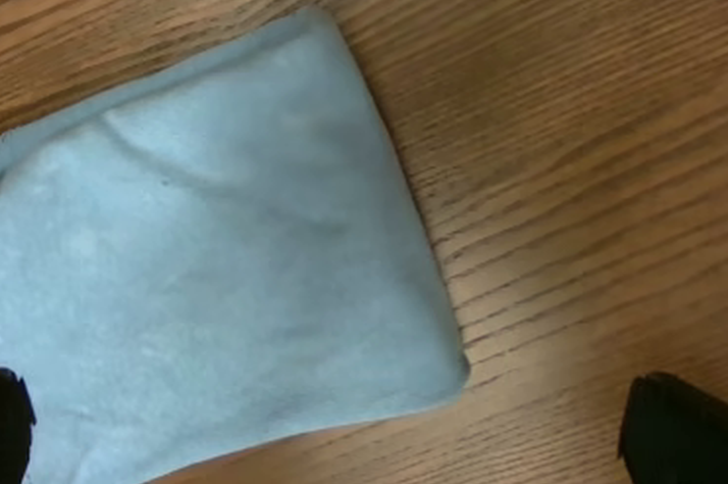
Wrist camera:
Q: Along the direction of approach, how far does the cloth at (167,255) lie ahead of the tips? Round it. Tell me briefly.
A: Close to 0.11 meters.
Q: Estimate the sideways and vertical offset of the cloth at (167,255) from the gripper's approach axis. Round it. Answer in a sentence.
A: It's 0.05 meters to the left and 0.04 meters down in the gripper's frame.
